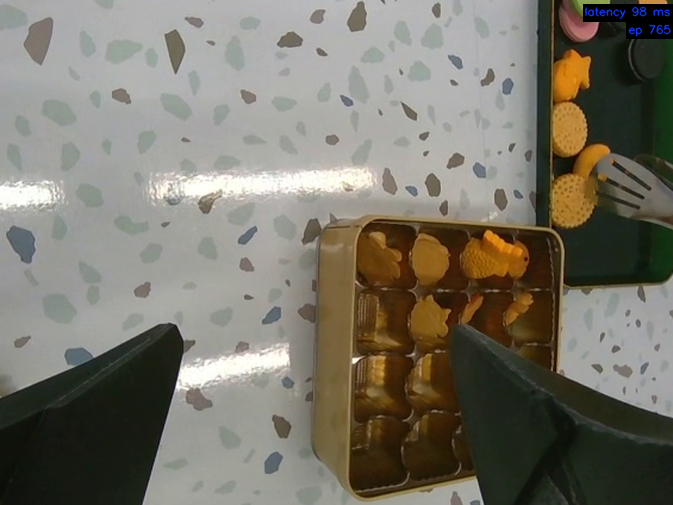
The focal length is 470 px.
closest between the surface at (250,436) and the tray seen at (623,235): surface at (250,436)
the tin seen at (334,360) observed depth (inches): 11.9
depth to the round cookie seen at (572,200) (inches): 16.0
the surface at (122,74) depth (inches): 11.1
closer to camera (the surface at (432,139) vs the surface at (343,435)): surface at (343,435)
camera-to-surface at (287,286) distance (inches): 12.8
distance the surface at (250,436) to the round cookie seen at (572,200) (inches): 13.0
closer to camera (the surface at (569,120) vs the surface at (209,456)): surface at (209,456)
